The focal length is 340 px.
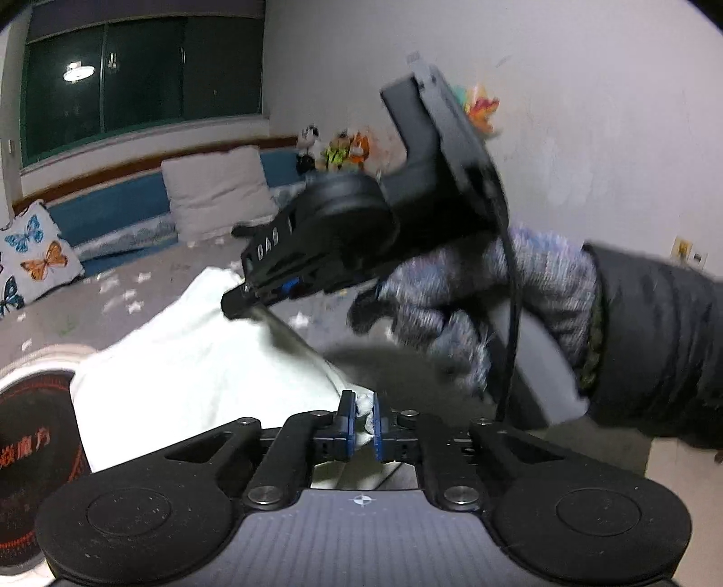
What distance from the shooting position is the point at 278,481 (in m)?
0.064

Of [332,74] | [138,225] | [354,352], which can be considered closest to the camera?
[354,352]

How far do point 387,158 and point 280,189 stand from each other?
0.685 m

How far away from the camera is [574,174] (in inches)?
43.09

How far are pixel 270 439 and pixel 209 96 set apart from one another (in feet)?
9.620

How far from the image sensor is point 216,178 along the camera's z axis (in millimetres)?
1562

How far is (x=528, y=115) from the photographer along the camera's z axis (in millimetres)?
1122

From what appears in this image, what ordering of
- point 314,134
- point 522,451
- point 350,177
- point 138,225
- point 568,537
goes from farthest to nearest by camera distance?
point 314,134 > point 138,225 > point 350,177 > point 522,451 > point 568,537

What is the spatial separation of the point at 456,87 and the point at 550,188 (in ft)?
2.010

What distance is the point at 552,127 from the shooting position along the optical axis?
1.070 metres

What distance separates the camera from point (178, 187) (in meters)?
1.453

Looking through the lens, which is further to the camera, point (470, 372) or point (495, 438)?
point (470, 372)

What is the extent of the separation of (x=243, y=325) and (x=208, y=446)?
0.501ft

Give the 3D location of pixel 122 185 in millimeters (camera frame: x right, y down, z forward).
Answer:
(-1248, -677, 1294)

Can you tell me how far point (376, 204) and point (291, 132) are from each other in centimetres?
257.4

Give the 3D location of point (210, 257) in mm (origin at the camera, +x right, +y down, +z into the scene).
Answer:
(-232, -90, 462)

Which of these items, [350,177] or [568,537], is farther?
[350,177]

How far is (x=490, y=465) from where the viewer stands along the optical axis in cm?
7.5

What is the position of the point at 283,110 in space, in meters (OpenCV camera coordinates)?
(-0.640, -1.612, 2.213)

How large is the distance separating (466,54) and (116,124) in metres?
2.344

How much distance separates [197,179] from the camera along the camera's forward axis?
149.8cm

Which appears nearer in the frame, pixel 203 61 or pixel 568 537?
pixel 568 537

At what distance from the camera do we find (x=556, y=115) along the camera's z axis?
103.2cm
